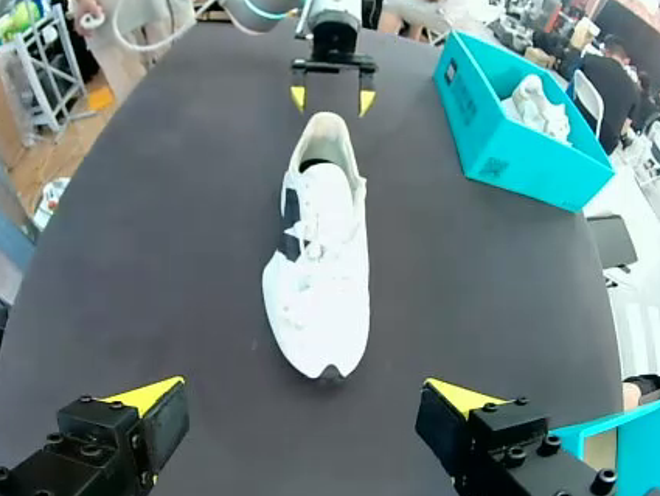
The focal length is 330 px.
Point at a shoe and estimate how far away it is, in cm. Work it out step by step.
Location: (316, 279)
Endpoints: (278, 246), (367, 246)
Apparent size = 367 − 278 = 89 px
Physical size ≈ 9.0 cm
Distance = focal length × physical size ÷ apparent size = 330 × 9.0 ÷ 89 = 33.4 cm
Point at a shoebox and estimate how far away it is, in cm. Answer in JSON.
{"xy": [502, 154], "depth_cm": 43.0}
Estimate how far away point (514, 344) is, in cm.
36.6
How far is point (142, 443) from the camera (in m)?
0.07
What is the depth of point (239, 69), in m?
0.58
